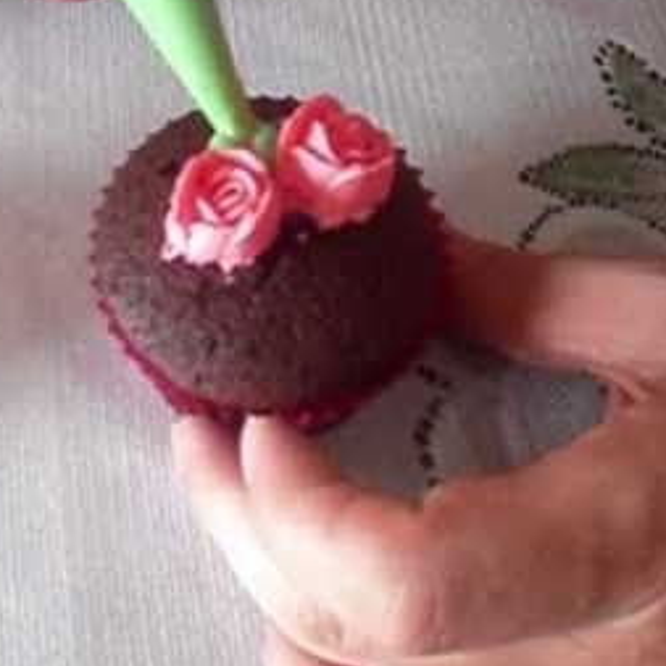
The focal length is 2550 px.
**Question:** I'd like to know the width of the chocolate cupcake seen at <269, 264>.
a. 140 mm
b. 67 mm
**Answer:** b.

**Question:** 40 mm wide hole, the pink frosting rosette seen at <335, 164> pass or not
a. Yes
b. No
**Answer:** a.

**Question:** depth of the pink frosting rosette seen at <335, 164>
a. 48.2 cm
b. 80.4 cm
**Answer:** a.

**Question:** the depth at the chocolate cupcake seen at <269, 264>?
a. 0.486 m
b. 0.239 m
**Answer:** a.

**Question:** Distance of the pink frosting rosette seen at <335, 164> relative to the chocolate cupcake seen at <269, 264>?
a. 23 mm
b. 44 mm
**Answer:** a.

